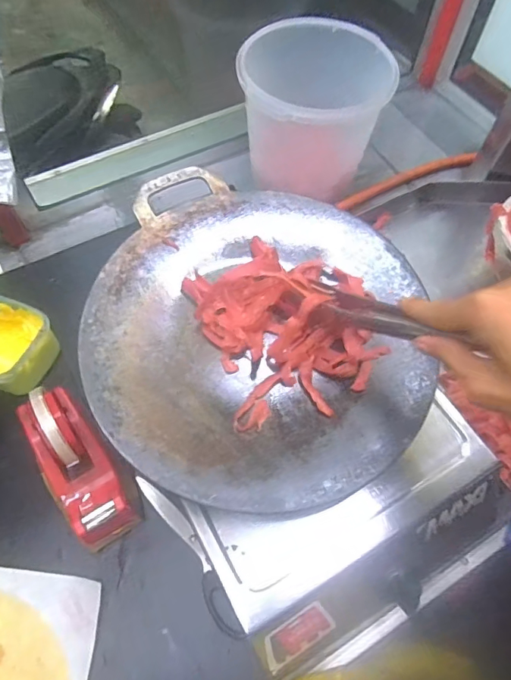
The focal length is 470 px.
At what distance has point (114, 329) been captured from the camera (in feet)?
1.48

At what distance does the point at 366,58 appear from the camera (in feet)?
2.17

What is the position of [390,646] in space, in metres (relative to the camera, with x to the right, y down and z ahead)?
(0.126, 0.285, 0.433)

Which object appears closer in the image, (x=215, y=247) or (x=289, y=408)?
(x=289, y=408)

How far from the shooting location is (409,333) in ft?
1.19

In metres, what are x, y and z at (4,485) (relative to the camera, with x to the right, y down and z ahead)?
(-0.424, 0.247, 0.788)

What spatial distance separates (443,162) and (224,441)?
2.019 ft

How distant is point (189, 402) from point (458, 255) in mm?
500

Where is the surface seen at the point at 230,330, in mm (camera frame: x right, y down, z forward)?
(-25, -9, 453)

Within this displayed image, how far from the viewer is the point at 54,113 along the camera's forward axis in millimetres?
1294

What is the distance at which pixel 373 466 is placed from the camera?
0.39 m

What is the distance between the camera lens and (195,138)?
0.79 m

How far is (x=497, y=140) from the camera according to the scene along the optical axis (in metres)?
0.64

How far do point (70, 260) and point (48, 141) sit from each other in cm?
80.3

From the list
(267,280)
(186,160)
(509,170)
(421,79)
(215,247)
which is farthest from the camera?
(421,79)

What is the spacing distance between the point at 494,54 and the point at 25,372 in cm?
87.4

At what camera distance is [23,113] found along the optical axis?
1.28 m

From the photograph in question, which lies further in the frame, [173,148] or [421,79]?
[421,79]

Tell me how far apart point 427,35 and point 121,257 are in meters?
0.73

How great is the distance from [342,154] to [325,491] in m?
0.50

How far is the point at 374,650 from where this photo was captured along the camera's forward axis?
42.9cm

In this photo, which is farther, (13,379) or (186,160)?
(186,160)

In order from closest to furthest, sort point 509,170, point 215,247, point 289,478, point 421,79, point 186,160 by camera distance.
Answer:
point 289,478 → point 215,247 → point 509,170 → point 186,160 → point 421,79
